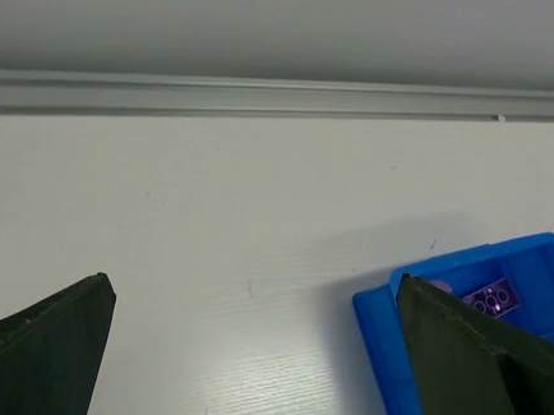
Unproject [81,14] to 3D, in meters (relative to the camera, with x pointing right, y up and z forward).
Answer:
(-0.163, 0.160, 0.419)

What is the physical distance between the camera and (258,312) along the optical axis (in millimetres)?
450

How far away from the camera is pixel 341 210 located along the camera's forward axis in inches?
20.22

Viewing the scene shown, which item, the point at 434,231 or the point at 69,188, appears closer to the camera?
the point at 69,188

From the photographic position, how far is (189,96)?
0.504 meters

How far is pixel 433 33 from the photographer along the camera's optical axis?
1.745ft

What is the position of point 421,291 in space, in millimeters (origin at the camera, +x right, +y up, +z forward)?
(37, -22, 127)

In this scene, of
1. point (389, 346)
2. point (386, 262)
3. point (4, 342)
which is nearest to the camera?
point (4, 342)

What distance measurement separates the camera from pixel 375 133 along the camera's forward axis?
56.1 centimetres

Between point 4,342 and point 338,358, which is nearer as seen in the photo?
point 4,342

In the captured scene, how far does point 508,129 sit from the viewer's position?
62.8 centimetres

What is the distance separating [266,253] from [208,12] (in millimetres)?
223

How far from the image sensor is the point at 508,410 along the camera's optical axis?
0.080m

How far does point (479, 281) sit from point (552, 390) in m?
0.495

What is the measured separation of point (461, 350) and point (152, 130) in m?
0.422

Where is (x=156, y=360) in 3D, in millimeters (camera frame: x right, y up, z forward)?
(-100, -127, 409)

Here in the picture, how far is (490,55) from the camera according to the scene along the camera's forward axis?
0.590 m

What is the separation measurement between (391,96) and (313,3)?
17.0 cm

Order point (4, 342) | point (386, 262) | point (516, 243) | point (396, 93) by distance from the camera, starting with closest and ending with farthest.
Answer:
point (4, 342), point (516, 243), point (386, 262), point (396, 93)

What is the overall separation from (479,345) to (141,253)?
0.379 meters

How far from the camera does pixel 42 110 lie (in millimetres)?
459

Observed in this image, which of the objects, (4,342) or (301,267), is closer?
(4,342)
